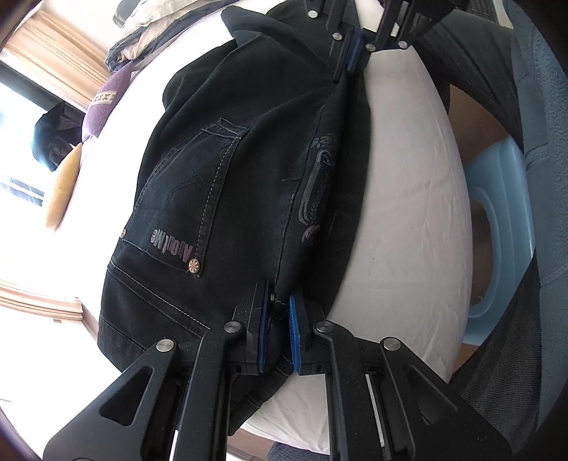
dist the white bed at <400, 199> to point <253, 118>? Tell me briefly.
Best guess: 121 millimeters.
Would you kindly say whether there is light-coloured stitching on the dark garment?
Yes, there is
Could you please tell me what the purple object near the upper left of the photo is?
A cushion
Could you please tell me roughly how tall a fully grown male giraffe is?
About 5 to 5.5 metres
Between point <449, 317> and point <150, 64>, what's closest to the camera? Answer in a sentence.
That would be point <449, 317>.
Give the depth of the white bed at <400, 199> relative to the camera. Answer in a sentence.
The depth is 121 millimeters.
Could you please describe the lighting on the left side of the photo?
The left side is very bright and looks overexposed, with much of the detail washed out.
